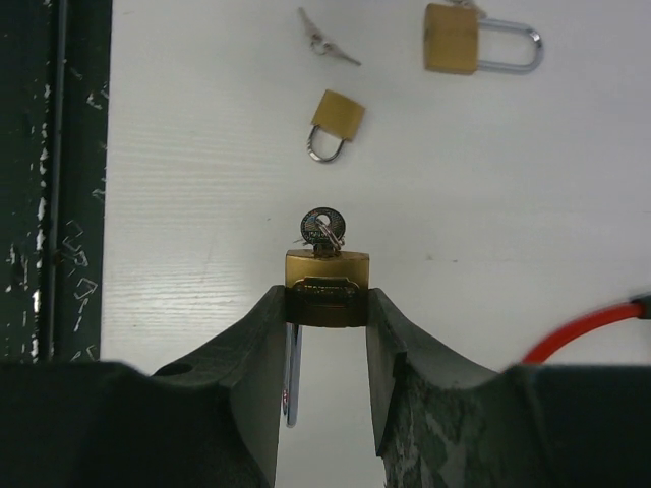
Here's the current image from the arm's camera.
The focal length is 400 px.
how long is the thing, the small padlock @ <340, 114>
Roughly 0.057 meters
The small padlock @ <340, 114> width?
Roughly 0.036 meters
